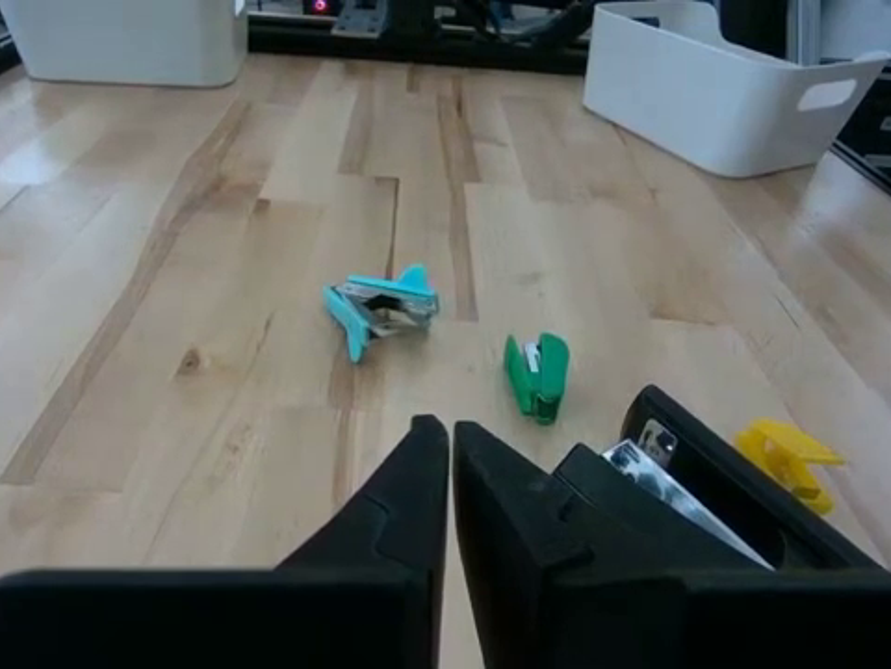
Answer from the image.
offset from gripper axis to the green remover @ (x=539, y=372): 4.3 cm to the right and 3.2 cm down
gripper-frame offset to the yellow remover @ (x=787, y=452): 12.2 cm to the right, 4.9 cm down and 8.0 cm forward
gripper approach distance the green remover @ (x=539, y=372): 10.8 cm
